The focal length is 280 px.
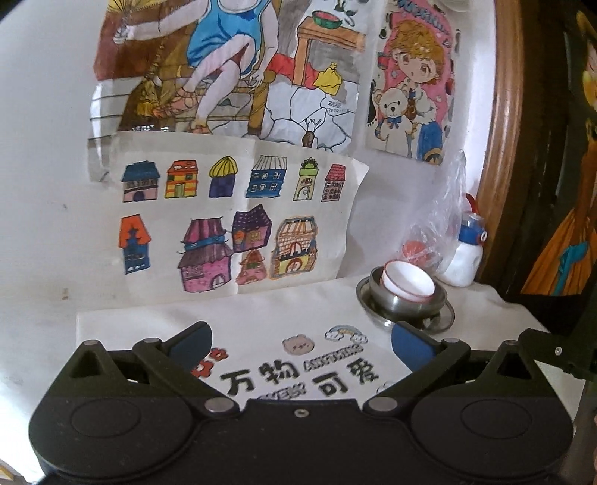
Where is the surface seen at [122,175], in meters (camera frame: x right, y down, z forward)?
(-0.212, -0.097, 0.273)

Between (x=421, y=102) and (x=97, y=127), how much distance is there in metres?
0.543

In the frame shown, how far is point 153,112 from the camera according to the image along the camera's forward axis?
0.857 ft

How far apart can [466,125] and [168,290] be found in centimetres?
73.3

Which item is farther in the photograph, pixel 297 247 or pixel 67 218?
pixel 297 247

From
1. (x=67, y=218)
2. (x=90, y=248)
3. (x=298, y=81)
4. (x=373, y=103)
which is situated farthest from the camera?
(x=373, y=103)

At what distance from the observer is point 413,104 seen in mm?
446

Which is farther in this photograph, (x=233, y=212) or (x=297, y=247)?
(x=297, y=247)

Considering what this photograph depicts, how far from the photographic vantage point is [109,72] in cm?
20.5

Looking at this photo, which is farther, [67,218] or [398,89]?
[398,89]

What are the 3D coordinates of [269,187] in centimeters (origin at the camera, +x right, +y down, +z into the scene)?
(-4.4, -9.8, 38.2)

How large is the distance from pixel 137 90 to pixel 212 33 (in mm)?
113

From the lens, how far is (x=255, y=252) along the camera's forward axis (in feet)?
1.358

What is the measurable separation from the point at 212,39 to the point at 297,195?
0.848 feet

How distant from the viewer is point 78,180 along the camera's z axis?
0.801 feet

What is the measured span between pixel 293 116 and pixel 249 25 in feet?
0.479

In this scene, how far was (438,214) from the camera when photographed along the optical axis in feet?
1.578

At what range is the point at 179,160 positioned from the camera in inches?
11.94

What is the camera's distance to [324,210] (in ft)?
1.474

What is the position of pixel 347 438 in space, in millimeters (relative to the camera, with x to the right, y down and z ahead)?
(9, 37, 48)

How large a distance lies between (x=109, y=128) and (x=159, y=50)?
108 millimetres

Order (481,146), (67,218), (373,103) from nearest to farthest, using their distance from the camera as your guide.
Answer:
(67,218), (373,103), (481,146)

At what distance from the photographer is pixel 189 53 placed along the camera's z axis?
24.5 centimetres
